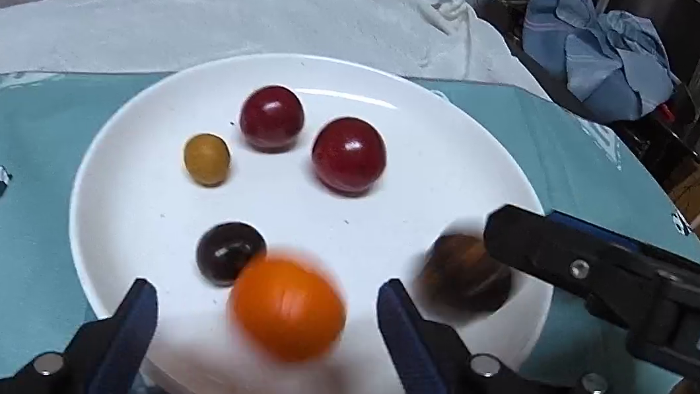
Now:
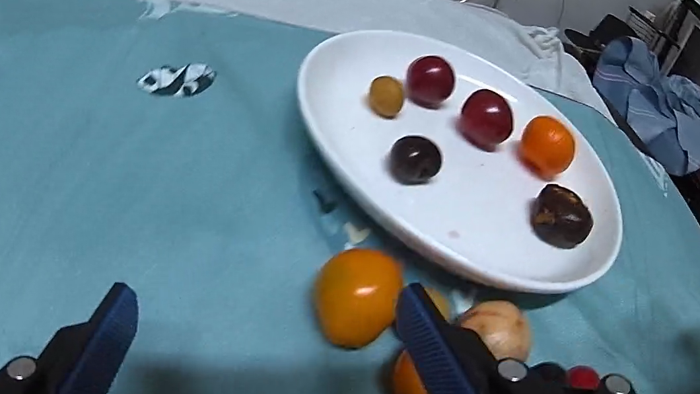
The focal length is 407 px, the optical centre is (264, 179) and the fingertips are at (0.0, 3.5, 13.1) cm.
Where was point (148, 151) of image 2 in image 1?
out of view
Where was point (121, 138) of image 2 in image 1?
out of view
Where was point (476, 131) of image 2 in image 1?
[335, 176]
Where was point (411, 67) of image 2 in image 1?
[244, 107]
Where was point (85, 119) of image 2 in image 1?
out of view
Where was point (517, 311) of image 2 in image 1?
out of view
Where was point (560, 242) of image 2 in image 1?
[459, 316]
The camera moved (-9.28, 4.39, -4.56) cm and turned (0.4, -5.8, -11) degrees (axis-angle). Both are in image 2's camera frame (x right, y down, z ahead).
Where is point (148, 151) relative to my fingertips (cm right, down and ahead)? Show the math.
Match in image 1: out of view, so can't triangulate
Depth by eye ≈ 22.1 cm
Right of the camera ≈ -6.5 cm
Down from the camera ≈ -1.6 cm
Offset = (right, down, depth) - fingertips = (-6.5, -1.6, 22.1) - (0.0, 3.5, 13.1) = (-6.5, -5.1, 9.0) cm
Between the fingers? no
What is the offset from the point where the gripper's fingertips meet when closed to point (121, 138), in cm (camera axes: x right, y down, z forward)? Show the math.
Match in image 1: out of view, so can't triangulate
Depth by eye ≈ 22.5 cm
Right of the camera ≈ -8.3 cm
Down from the camera ≈ -2.4 cm
Offset = (right, down, depth) - fingertips = (-8.3, -2.4, 22.5) - (0.0, 3.5, 13.1) = (-8.3, -5.9, 9.4) cm
Between the fingers? no
